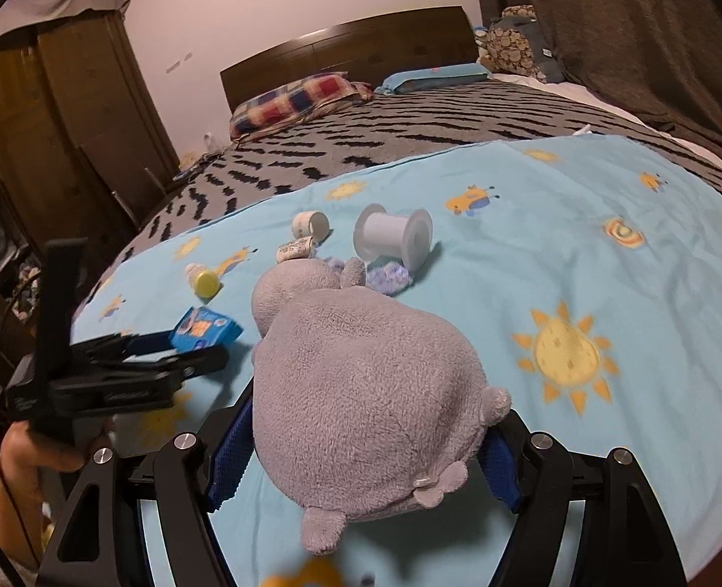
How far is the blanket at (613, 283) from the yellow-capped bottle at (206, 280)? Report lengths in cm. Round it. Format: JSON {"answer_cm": 37}
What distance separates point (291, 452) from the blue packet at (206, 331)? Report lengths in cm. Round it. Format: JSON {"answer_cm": 19}
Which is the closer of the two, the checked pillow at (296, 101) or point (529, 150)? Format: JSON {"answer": "point (529, 150)"}
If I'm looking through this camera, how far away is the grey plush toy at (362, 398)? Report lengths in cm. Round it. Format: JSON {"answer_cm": 7}
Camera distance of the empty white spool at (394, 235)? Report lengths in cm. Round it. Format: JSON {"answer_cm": 22}
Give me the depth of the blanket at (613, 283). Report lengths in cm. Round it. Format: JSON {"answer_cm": 16}
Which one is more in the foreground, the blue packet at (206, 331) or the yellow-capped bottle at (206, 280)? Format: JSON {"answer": "blue packet"}
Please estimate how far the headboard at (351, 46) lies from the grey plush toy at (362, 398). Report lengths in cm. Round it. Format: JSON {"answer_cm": 187}
